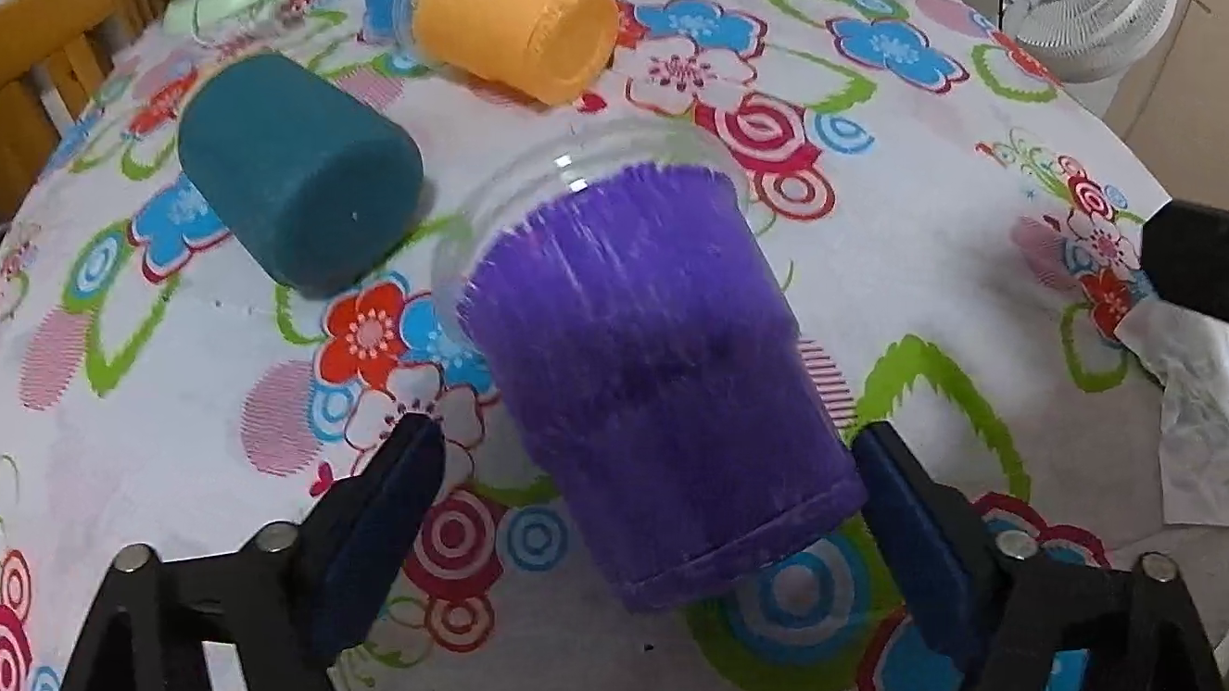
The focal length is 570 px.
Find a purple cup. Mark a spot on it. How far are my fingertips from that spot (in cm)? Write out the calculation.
Where the fingertips would meet: at (642, 413), depth ≈ 13.1 cm
Purple cup: at (615, 289), depth ≈ 9.3 cm
Ahead = object depth - fingertip depth = 9.3 - 13.1 = -3.8 cm
Right of the fingertips ≈ -0.4 cm
Down from the fingertips ≈ -3.1 cm
Total distance = √(ahead² + right² + down²) = √((-3.8)² + (-0.4)² + (-3.1)²) = 4.9 cm
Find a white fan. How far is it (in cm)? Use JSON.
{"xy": [1094, 1], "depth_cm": 48.1}
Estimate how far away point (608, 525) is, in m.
0.092
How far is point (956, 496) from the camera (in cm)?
8.0
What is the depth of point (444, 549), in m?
0.122
